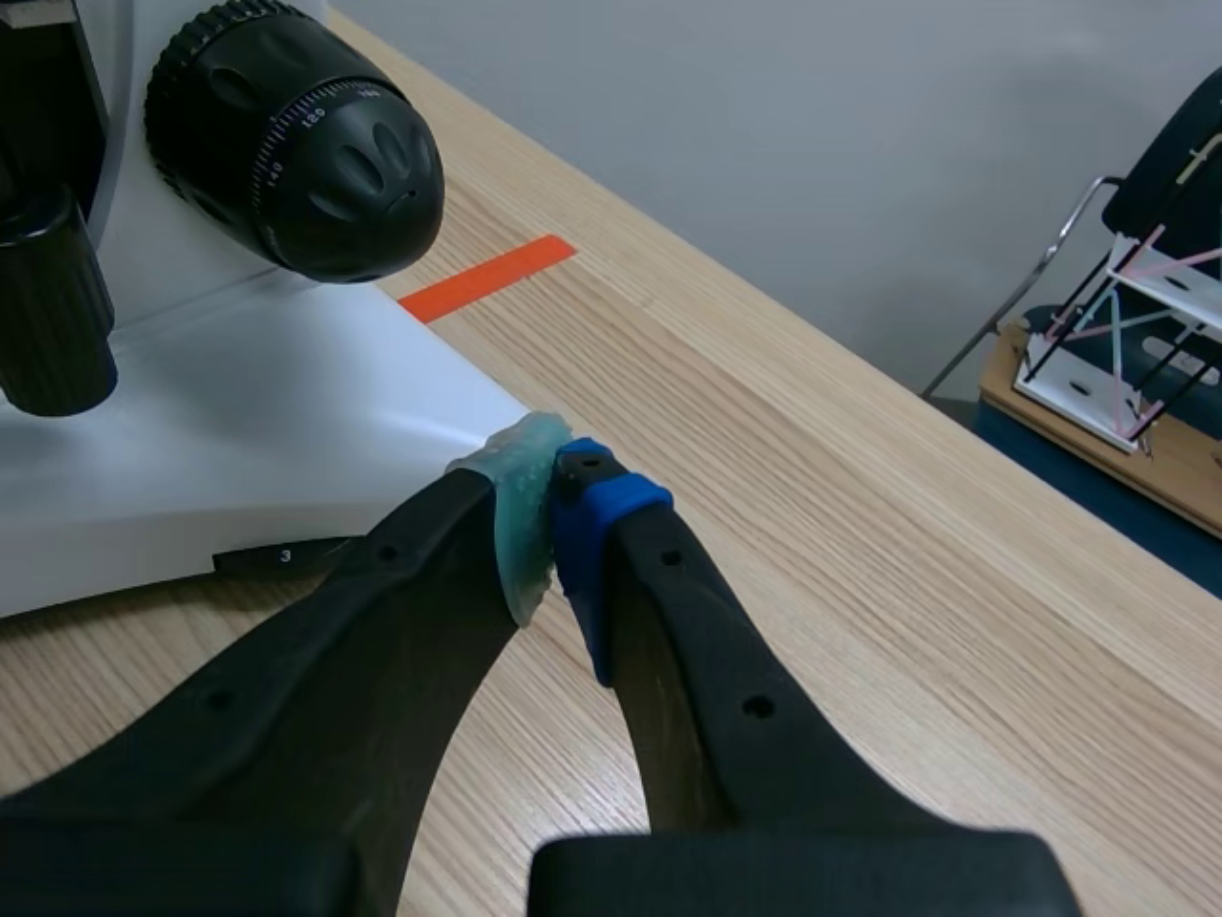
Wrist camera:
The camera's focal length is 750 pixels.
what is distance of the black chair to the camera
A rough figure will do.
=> approximately 778 mm
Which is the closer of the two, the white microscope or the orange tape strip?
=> the white microscope
